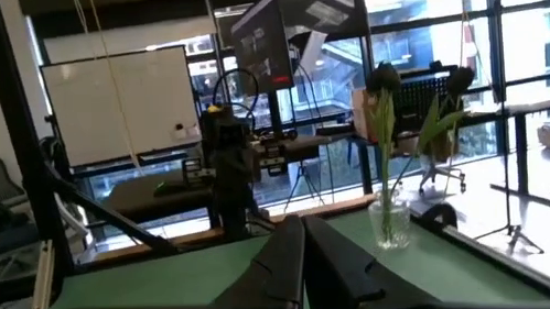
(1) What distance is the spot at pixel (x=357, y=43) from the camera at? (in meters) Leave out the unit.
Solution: 4.03
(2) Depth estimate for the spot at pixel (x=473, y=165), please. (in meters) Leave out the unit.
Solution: 3.78
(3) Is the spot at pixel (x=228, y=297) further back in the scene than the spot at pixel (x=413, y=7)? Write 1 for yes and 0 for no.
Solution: 0
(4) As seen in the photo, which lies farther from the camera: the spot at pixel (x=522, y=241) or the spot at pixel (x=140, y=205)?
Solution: spot at pixel (x=522, y=241)
